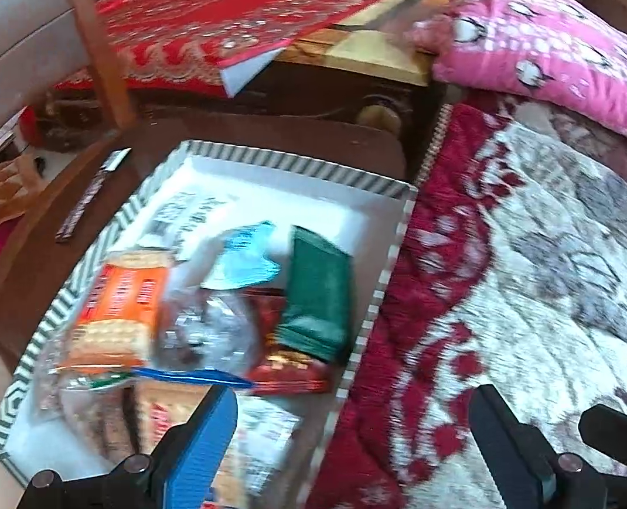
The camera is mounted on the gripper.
1. checking depth order, pixel (219, 27) or the dark green packet at (317, 296) nearer the camera?
The dark green packet at (317, 296).
2. Depth-wise, which is further back, the red packet at (291, 369) or the red patterned cloth at (237, 15)?
The red patterned cloth.
3. How much distance separates the camera from the blue packet at (250, 255)?
Approximately 23.7 centimetres.
4. How far away does the orange cracker pack at (120, 307) sit from the point where this was shot?
Approximately 21.2 centimetres.
5. From the orange cracker pack at (120, 307), how far is the dark green packet at (317, 296)?
Approximately 13.1 centimetres.
6. Can you measure the red packet at (291, 369) to the red patterned cloth at (237, 15)?
Approximately 79.6 centimetres.
7. Tell me if pixel (73, 243) is farther away than pixel (550, 342). Answer yes or no.
Yes.
8. The pink pillow at (589, 55) — depth?
Approximately 32.6 centimetres.
